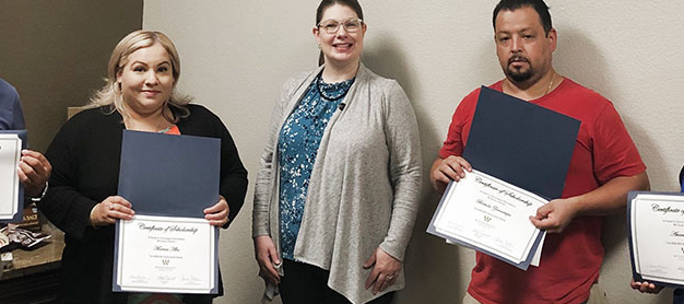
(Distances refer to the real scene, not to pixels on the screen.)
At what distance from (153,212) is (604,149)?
1.20m

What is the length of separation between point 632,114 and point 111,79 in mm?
1498

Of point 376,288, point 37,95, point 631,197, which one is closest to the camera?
point 631,197

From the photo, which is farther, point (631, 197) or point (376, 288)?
point (376, 288)

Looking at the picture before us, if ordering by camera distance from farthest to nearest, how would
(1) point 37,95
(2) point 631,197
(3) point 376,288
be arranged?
(1) point 37,95 → (3) point 376,288 → (2) point 631,197

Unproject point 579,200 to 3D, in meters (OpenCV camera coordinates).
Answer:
(0.60, 0.12, 1.96)

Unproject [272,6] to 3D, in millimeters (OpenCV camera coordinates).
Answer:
(-268, -563, 3003)

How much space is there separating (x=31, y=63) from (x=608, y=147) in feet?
7.27

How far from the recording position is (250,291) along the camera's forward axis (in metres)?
3.15

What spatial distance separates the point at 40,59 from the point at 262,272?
4.46ft

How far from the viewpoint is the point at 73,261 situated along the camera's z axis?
2.14 meters

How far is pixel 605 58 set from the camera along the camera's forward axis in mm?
2268

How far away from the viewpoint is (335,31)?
231 cm

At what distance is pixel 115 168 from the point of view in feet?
6.94

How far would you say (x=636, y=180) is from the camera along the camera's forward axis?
202 cm

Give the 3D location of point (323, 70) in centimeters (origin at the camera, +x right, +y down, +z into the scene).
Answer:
(-6, -26, 243)

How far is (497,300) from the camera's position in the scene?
6.89 ft

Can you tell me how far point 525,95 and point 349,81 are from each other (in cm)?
54

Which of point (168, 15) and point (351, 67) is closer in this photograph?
point (351, 67)

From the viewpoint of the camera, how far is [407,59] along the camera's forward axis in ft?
8.72

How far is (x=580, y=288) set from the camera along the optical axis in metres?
2.06

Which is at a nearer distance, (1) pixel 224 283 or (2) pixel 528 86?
(2) pixel 528 86

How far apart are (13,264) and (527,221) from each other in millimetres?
1690
